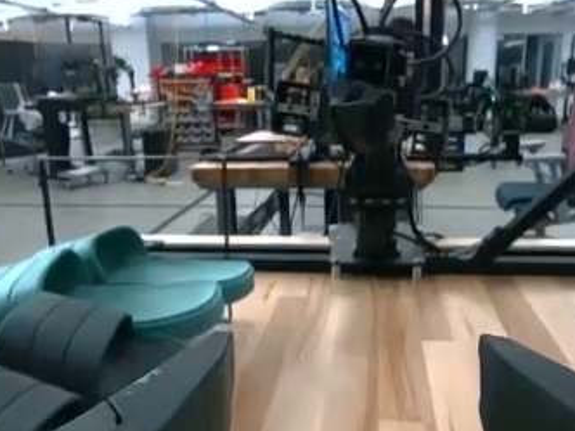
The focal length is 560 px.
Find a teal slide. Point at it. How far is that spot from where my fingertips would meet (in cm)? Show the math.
Where the fingertips would meet: at (365, 361), depth ≈ 11.0 cm
Teal slide: at (120, 262), depth ≈ 56.9 cm
Forward = object depth − fingertip depth = 56.9 − 11.0 = 45.9 cm
Right of the fingertips ≈ -20.7 cm
Down from the fingertips ≈ -2.1 cm
Distance = √(forward² + right² + down²) = √(45.9² + (-20.7)² + (-2.1)²) = 50.4 cm
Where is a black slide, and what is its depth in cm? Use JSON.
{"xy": [64, 340], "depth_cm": 35.6}
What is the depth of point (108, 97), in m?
4.852
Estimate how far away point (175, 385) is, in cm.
7.9
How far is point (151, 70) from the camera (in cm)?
483.5
